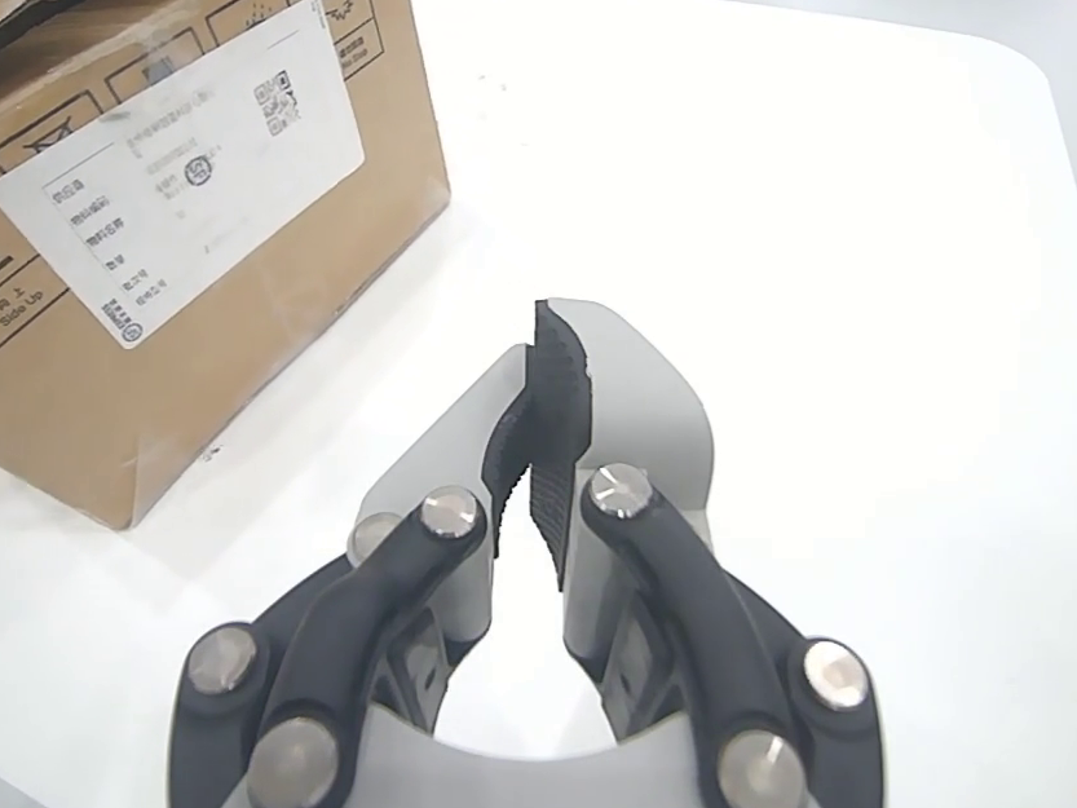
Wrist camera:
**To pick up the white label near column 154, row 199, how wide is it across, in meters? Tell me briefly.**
It's about 0.072m across.

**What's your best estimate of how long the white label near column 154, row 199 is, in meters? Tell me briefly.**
It's about 0.127m long.

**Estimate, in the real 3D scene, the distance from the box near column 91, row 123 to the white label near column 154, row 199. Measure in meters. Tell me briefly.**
The distance is about 0.033m.

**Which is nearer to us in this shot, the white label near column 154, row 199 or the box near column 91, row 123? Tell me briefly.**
The box is in front.

